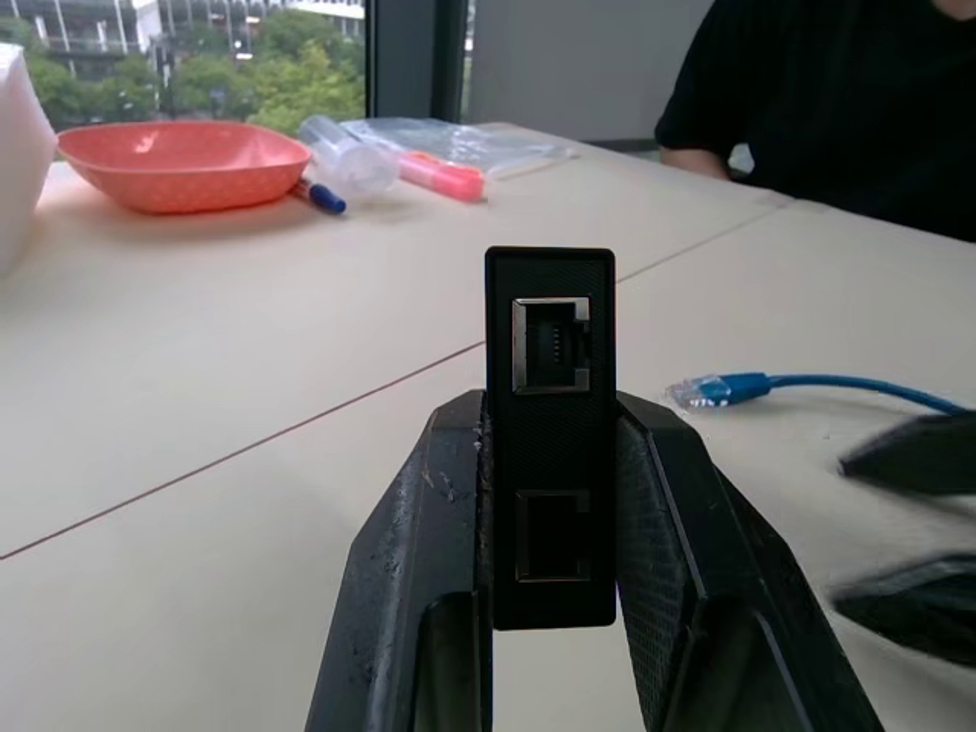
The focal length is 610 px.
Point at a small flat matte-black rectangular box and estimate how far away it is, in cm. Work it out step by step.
Position in the image: (549, 433)
Edges: (551, 248), (555, 626)
Size in pixels = sqrt((555 - 551)^2 + (626 - 248)^2) = 378 px
True size ≈ 5.6 cm
Depth = focal length * true size / size in pixels = 610 * 5.6 / 378 = 9.0 cm
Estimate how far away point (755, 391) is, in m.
0.282
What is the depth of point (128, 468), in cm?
21.1
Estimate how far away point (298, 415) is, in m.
0.249
